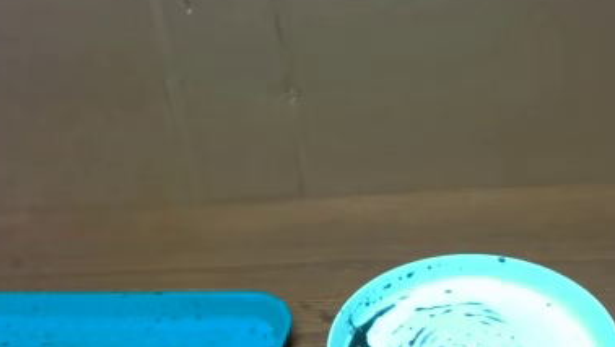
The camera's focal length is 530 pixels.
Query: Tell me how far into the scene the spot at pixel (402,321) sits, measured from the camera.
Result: ~14.6 inches
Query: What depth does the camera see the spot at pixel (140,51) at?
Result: ~25.3 inches
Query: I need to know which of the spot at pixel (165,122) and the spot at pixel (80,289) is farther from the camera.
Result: The spot at pixel (165,122)
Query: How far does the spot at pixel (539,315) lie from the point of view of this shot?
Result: ~13.6 inches
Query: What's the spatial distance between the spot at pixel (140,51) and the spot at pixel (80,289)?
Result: ~10.9 inches
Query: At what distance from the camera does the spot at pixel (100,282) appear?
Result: ~20.9 inches
